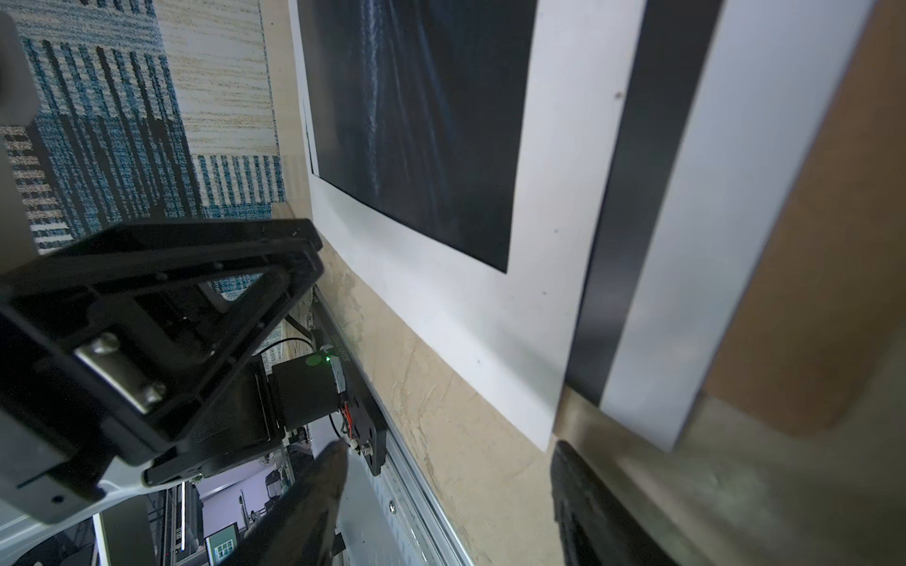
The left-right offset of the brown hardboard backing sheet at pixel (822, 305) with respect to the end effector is 2.3 inches right.
